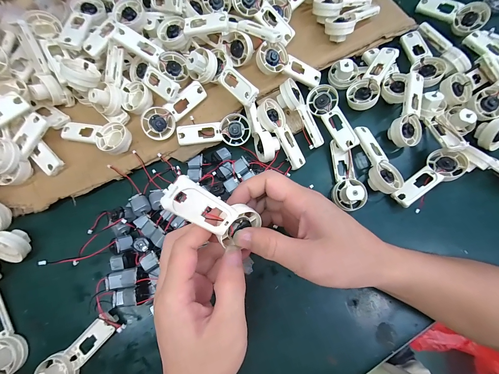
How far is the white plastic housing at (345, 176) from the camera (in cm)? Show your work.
Opposite edges: (332, 140), (353, 211)
Real size ≈ 9.4 cm
Size in pixels = √((353 - 332)² + (211 - 140)²) = 74 px
Focal length ≈ 230 px
Depth = focal length · real size / size in pixels = 230 · 9.4 / 74 = 29.2 cm
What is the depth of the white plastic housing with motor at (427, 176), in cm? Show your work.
Opposite edges: (390, 196), (463, 154)
Real size ≈ 10.5 cm
Size in pixels = √((463 - 390)² + (196 - 154)²) = 84 px
Depth = focal length · real size / size in pixels = 230 · 10.5 / 84 = 28.8 cm
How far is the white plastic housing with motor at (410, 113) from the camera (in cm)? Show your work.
Opposite edges: (423, 77), (399, 147)
Real size ≈ 9.5 cm
Size in pixels = √((423 - 399)² + (147 - 77)²) = 74 px
Depth = focal length · real size / size in pixels = 230 · 9.5 / 74 = 29.5 cm
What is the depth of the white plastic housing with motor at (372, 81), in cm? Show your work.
Opposite edges: (399, 50), (351, 108)
Real size ≈ 10.1 cm
Size in pixels = √((399 - 351)² + (108 - 50)²) = 75 px
Depth = focal length · real size / size in pixels = 230 · 10.1 / 75 = 31.0 cm
